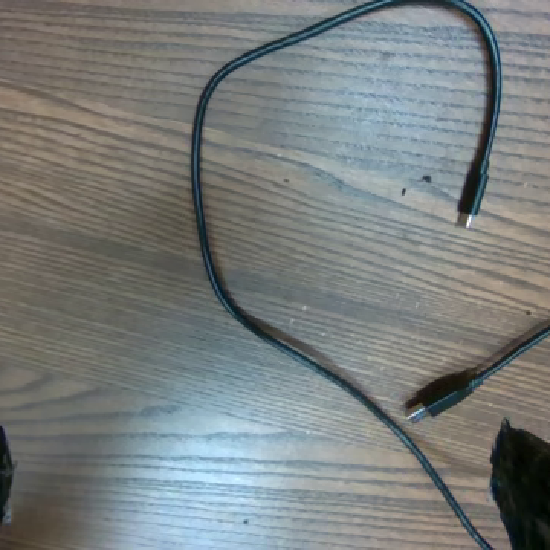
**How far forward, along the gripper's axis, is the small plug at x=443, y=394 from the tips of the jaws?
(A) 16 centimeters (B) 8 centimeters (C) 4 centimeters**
A

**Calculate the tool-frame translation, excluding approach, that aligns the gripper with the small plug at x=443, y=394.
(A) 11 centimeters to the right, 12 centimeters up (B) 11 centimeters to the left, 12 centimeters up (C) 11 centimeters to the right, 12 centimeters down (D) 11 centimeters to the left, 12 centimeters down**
C

